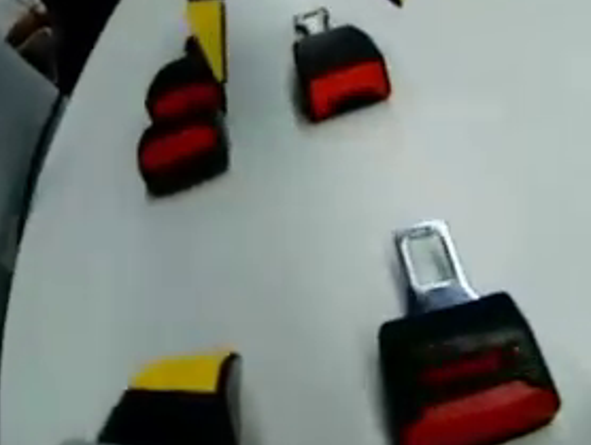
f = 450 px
From the surface at <441, 141> to the surface at <353, 282> it is 9 centimetres.
Weighing the surface at <441, 141> against the surface at <575, 335> for camera distance, the nearer is the surface at <575, 335>.
Measured in 3D, the distance from the surface at <579, 258> to the surface at <502, 99> is 11 centimetres.
Measured from the camera, the surface at <353, 282> is 18 centimetres away.
The surface at <579, 258> lies at roughly 15 centimetres from the camera.
The camera is separated from the surface at <251, 390> by 16 centimetres.
